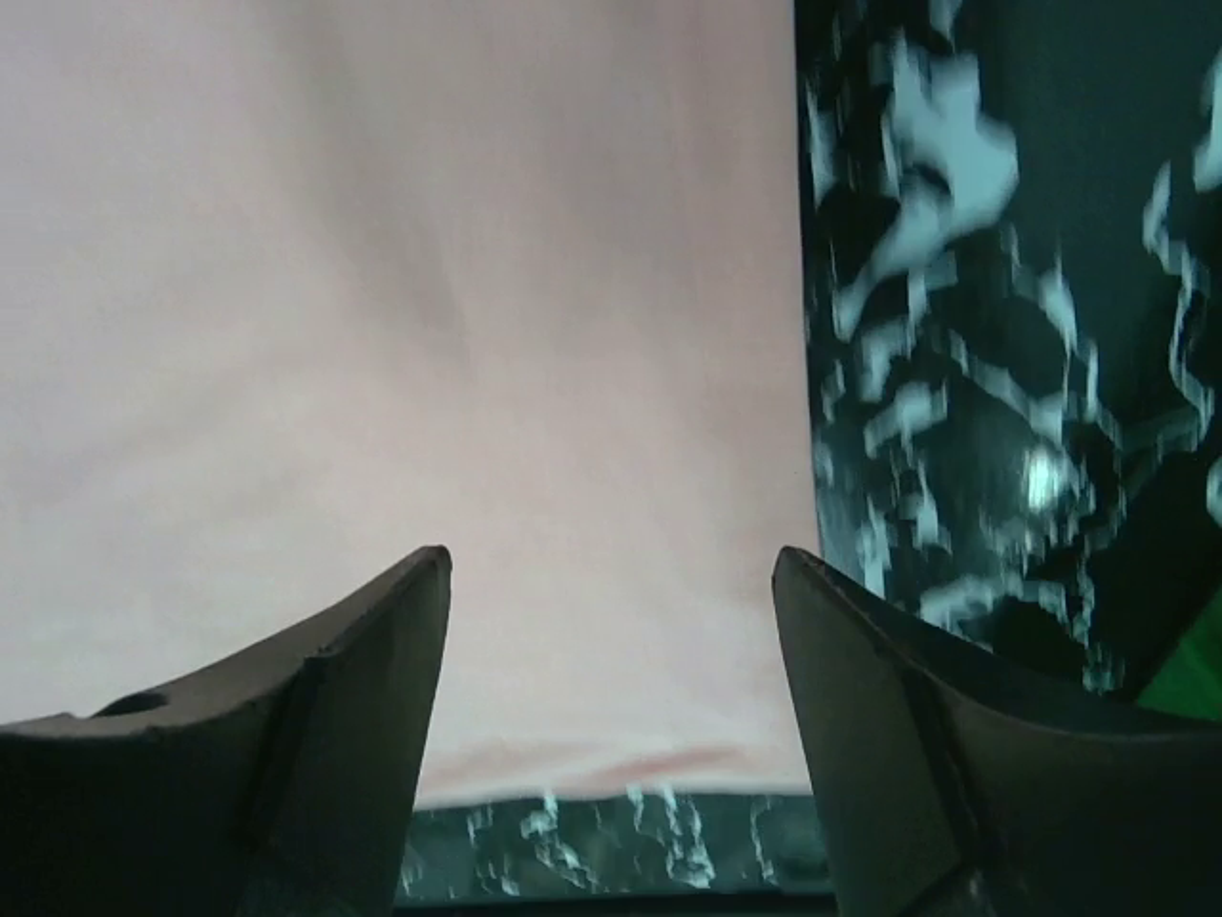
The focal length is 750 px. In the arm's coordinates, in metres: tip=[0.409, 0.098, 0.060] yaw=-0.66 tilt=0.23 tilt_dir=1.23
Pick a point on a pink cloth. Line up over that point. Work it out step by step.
Pink cloth: pixel (375, 277)
Where the gripper would land: (627, 411)
Error right in the picture ≈ -0.057 m
Error up in the picture ≈ 0.036 m
Picture right, in the arm's axes = (cos(yaw), sin(yaw)) = (cos(-0.66), sin(-0.66)) = (0.790, -0.613)
Picture up, in the arm's axes = (-sin(yaw), cos(yaw)) = (0.613, 0.790)
Move = error right · picture right + error up · picture up = -0.057 · (0.790, -0.613) + 0.036 · (0.613, 0.790) = (-0.023, 0.063) m
New position = tip + move = (0.409, 0.098) + (-0.023, 0.063) = (0.386, 0.161) m
Length of the move = √((-0.023)² + 0.063²) = 0.067 m
Already lined up (within 0.02 m)? 0.067 ≥ 0.02, so no
